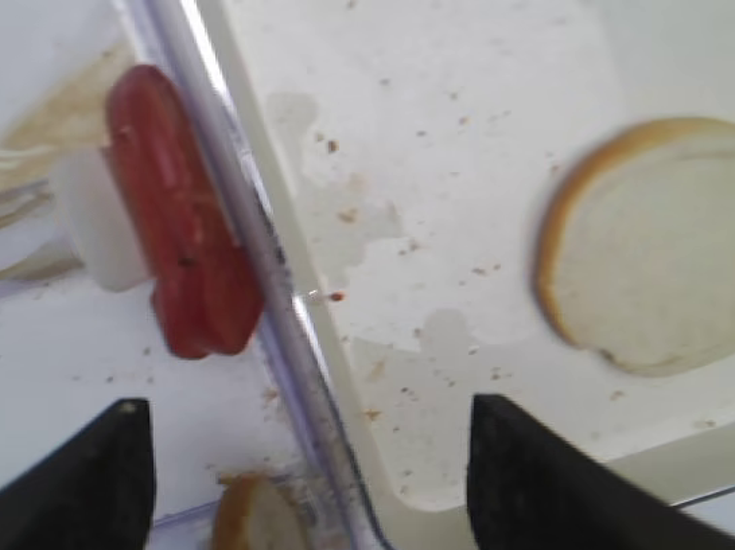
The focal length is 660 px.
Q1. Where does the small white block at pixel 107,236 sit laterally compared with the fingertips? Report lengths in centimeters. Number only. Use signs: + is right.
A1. -5.7

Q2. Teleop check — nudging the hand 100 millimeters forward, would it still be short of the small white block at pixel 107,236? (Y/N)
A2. N

